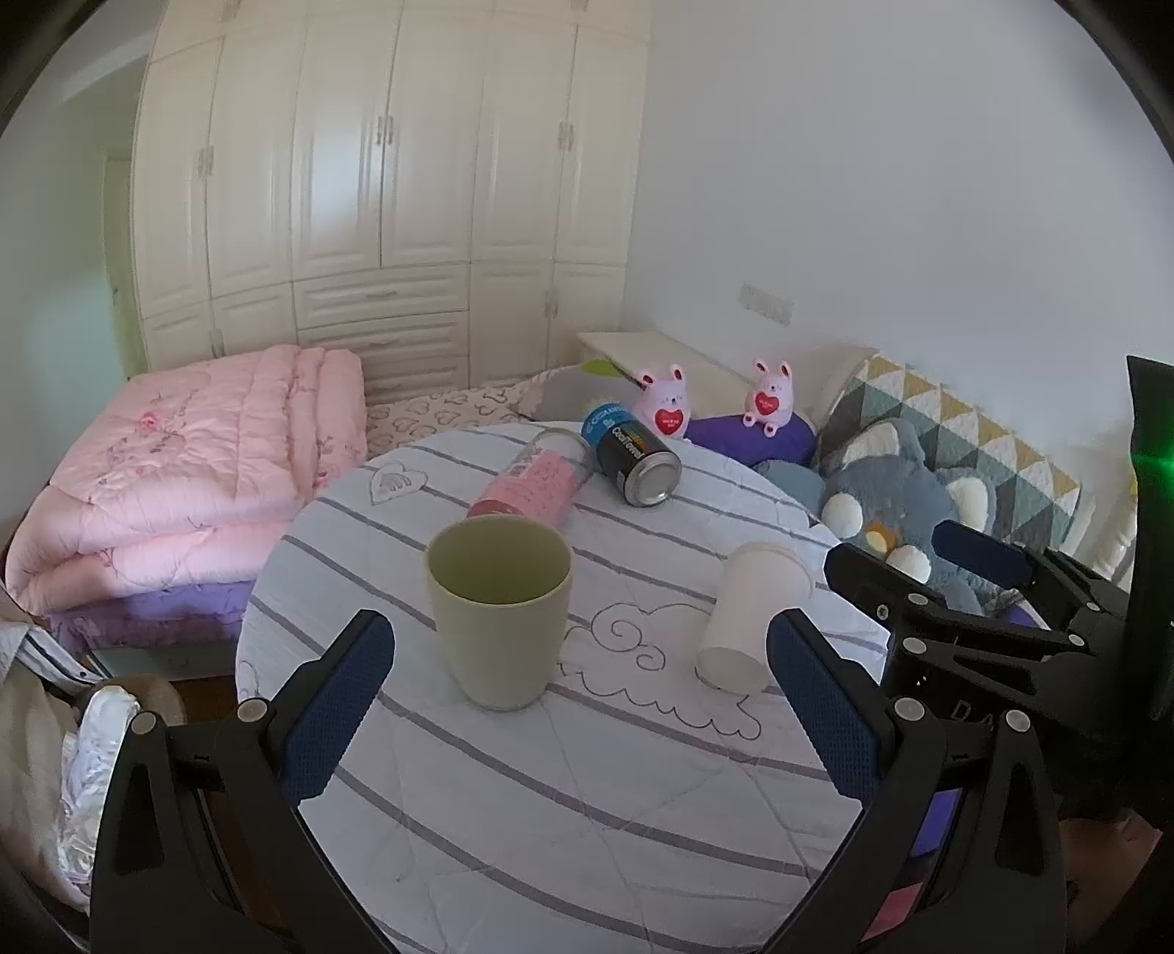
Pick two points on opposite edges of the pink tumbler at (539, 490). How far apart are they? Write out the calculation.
Real span ~ 6.3 cm
Endpoints: (511, 463), (566, 516)
Span in the image = sqrt((566 - 511)**2 + (516 - 463)**2) = 76 px
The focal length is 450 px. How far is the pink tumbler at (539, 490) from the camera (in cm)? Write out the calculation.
Depth = focal length * real span / span in the image = 450 * 6.3 / 76 = 37.3 cm
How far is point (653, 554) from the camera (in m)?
0.394
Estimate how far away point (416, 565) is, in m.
0.353
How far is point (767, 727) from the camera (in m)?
0.253
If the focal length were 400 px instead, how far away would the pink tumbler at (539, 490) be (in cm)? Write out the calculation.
Depth = focal length * real span / span in the image = 400 * 6.3 / 76 = 33.2 cm
